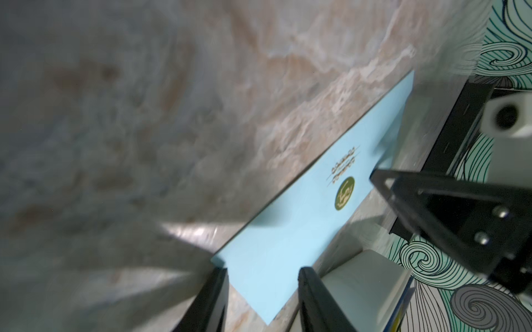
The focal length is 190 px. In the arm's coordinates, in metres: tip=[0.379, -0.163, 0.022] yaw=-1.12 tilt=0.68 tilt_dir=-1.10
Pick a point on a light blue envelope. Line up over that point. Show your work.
Light blue envelope: at (281, 242)
Where the gripper would land: (245, 254)
Error right in the picture ~ 0.030 m
Error up in the picture ~ -0.012 m (as if seen from straight overhead; perspective puts the point's pixel above the landing spot)
Picture right, in the arm's axes = (cos(yaw), sin(yaw)) = (cos(-1.12), sin(-1.12)) = (0.436, -0.900)
Picture up, in the arm's axes = (-sin(yaw), cos(yaw)) = (0.900, 0.436)
Move = error right * picture right + error up * picture up = 0.030 * (0.436, -0.900) + (-0.012) * (0.900, 0.436) = (0.002, -0.032) m
Target = tip + move = (0.379, -0.163) + (0.002, -0.032) = (0.381, -0.195) m
Length of the move = sqrt(0.002**2 + (-0.032)**2) = 0.032 m
Lined up to begin with (within 0.02 m)? 0.032 >= 0.02, so no
